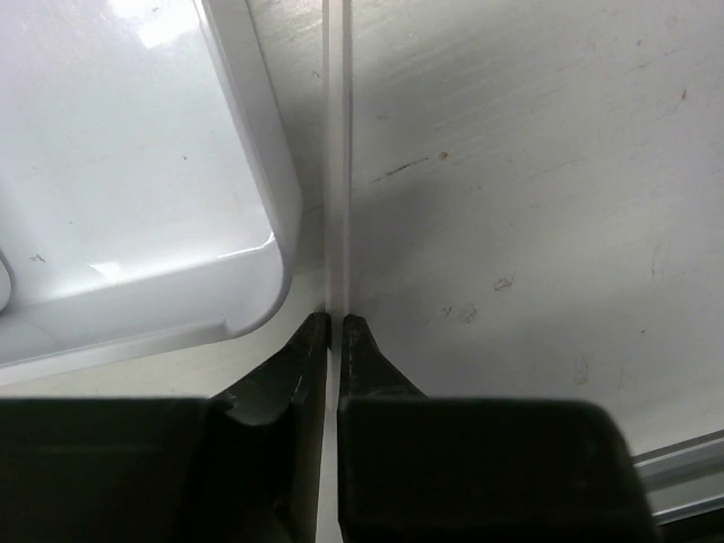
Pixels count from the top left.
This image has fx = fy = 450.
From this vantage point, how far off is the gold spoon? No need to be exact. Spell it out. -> no gold spoon in this image
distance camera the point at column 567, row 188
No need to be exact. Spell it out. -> thirteen centimetres
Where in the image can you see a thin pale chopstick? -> column 337, row 160
